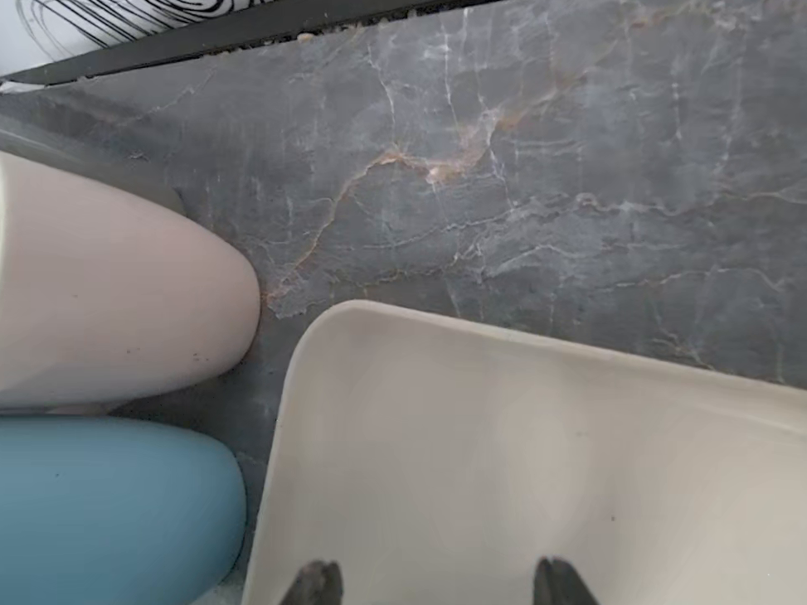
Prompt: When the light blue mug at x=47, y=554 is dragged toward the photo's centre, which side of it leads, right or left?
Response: right

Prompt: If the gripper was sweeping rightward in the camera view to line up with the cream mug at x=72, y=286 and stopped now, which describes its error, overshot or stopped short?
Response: overshot

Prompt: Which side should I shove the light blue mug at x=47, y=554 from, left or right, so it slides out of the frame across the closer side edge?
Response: right

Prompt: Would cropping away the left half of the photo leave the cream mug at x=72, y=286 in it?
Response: no

